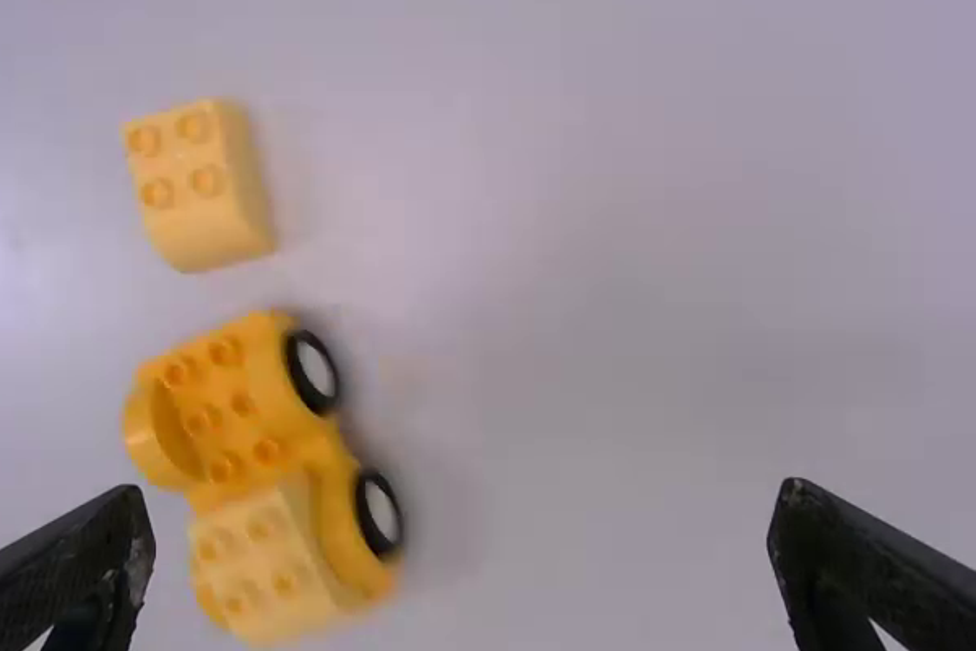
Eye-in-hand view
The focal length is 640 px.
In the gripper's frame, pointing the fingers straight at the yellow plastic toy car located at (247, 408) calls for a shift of 6 centimeters to the left and 4 centimeters down.
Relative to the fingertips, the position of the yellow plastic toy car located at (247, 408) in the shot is higher.
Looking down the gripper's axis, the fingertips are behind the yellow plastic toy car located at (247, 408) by 8 centimeters.
